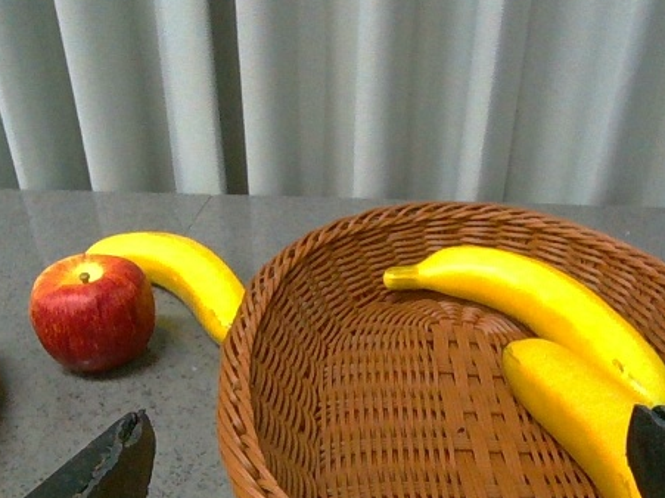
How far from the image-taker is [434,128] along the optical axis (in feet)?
2.15

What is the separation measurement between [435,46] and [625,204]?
0.28 m

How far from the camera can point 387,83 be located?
613 millimetres

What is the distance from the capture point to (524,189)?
0.68m

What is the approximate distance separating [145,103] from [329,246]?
0.36m

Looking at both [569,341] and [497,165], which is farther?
[497,165]

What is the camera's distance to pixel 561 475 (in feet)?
0.92

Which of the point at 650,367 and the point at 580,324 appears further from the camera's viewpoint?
the point at 580,324

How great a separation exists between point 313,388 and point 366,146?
1.198 ft

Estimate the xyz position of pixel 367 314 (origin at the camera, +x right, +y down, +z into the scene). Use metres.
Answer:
(0.024, 0.046, 0.405)

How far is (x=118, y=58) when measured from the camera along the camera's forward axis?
61.3 centimetres

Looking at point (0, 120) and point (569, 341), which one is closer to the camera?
point (569, 341)

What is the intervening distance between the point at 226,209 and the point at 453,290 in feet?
0.95

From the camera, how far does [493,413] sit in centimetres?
32.1

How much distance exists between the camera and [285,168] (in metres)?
0.66

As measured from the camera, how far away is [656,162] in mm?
655

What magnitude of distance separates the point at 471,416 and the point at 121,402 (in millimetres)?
201

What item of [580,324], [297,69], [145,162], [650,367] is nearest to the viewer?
[650,367]

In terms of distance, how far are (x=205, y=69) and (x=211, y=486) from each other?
0.44m

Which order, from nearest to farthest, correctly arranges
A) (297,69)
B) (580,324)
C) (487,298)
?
1. (580,324)
2. (487,298)
3. (297,69)

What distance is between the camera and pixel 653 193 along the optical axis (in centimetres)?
66.7

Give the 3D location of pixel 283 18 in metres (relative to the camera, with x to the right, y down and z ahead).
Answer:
(-0.048, -0.225, 0.590)

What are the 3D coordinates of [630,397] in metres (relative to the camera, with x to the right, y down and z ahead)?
(0.145, 0.072, 0.282)
